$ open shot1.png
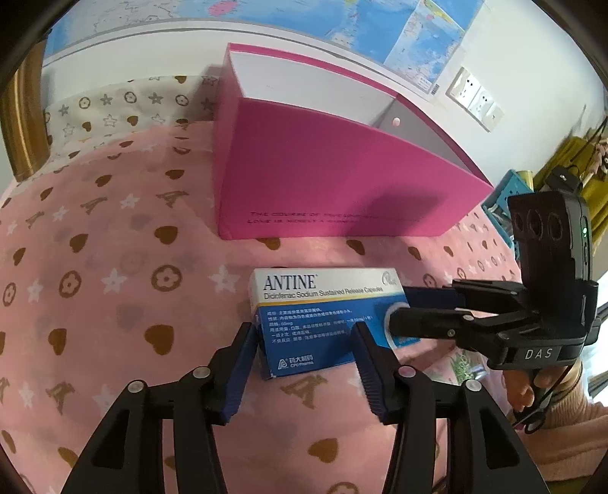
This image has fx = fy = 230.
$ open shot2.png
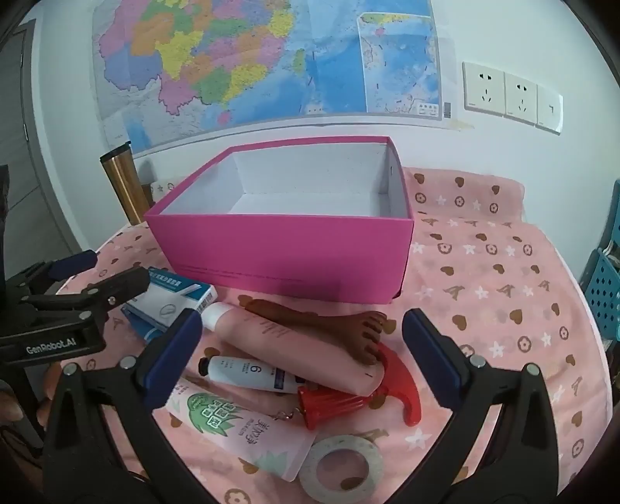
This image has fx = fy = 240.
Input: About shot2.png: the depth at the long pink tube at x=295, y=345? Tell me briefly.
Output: Close to 0.178 meters.
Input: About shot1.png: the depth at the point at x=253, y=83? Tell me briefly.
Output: 0.241 meters.
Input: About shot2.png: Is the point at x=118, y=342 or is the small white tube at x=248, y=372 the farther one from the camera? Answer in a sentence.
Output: The point at x=118, y=342 is more distant.
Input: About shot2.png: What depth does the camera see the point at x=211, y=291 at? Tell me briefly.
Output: 0.225 meters, roughly.
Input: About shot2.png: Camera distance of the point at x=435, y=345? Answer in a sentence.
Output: The depth is 0.075 meters.
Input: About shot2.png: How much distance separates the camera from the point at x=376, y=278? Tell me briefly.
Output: Close to 0.208 meters.
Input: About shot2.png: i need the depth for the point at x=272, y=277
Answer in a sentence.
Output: Its depth is about 0.241 meters.
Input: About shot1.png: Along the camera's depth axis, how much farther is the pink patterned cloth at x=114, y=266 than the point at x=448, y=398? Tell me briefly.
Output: 0.060 meters behind.
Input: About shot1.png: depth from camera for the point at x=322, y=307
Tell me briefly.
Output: 0.128 meters, roughly.
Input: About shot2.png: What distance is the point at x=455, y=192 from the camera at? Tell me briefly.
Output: About 0.350 meters from the camera.
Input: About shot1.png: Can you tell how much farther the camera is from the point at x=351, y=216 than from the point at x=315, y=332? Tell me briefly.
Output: Something like 0.066 meters.
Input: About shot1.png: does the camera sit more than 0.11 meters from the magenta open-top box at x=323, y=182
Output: yes
